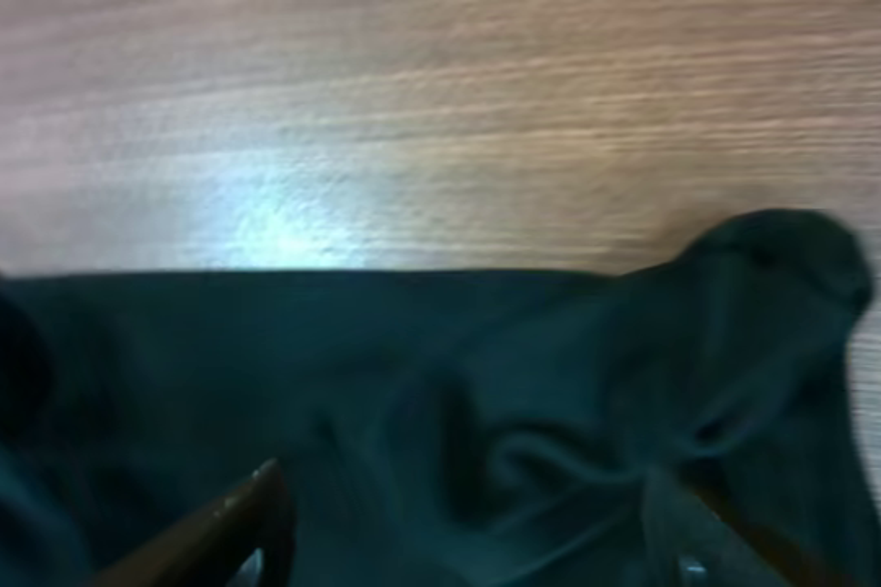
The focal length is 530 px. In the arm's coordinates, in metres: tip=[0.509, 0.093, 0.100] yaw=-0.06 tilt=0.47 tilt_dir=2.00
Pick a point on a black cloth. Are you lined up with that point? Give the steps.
Black cloth: at (503, 414)
Going straight down, the gripper lands at: (547, 383)
Error right in the image ≈ -0.016 m
Error up in the image ≈ -0.013 m
Image right, in the arm's axes = (cos(yaw), sin(yaw)) = (cos(-0.06), sin(-0.06)) = (0.998, -0.060)
Image up, in the arm's axes = (-sin(yaw), cos(yaw)) = (0.060, 0.998)
Move = error right × image right + error up × image up = -0.016 × (0.998, -0.060) + (-0.013) × (0.060, 0.998) = (-0.017, -0.012) m
New position = tip + move = (0.509, 0.093) + (-0.017, -0.012) = (0.492, 0.081) m
Distance to move = √((-0.017)² + (-0.012)²) = 0.021 m
Lined up (within 0.02 m)? 0.021 ≥ 0.02, so no
